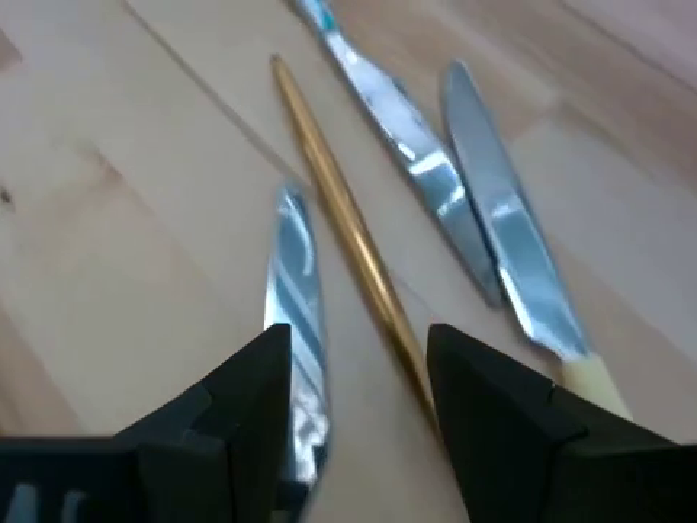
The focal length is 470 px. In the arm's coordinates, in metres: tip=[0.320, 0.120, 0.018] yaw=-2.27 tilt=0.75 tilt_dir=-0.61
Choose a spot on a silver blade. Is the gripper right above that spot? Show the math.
Silver blade: pixel (529, 275)
Where the gripper would land: (361, 363)
Gap right in the picture ≈ 0.050 m
Gap up in the picture ≈ 0.025 m
Picture right, in the arm's axes = (cos(yaw), sin(yaw)) = (cos(-2.27), sin(-2.27)) = (-0.644, -0.765)
Picture up, in the arm's axes = (-sin(yaw), cos(yaw)) = (0.765, -0.644)
Move = gap right × picture right + gap up × picture up = 0.050 × (-0.644, -0.765) + 0.025 × (0.765, -0.644) = (-0.013, -0.054) m
Target = tip + move = (0.320, 0.120) + (-0.013, -0.054) = (0.307, 0.066) m
Distance to move = √((-0.013)² + (-0.054)²) = 0.056 m
Lined up (within 0.02 m)? 0.056 ≥ 0.02, so no
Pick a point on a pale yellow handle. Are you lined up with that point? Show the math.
Pale yellow handle: pixel (587, 379)
Where the gripper would land: (361, 363)
Gap right in the picture ≈ 0.063 m
Gap up in the picture ≈ -0.005 m
Picture right, in the arm's axes = (cos(yaw), sin(yaw)) = (cos(-2.27), sin(-2.27)) = (-0.644, -0.765)
Picture up, in the arm's axes = (-sin(yaw), cos(yaw)) = (0.765, -0.644)
Move = gap right × picture right + gap up × picture up = 0.063 × (-0.644, -0.765) + (-0.005) × (0.765, -0.644) = (-0.044, -0.045) m
Target = tip + move = (0.320, 0.120) + (-0.044, -0.045) = (0.276, 0.075) m
Distance to move = √((-0.044)² + (-0.045)²) = 0.063 m
Lined up (within 0.02 m)? 0.063 ≥ 0.02, so no
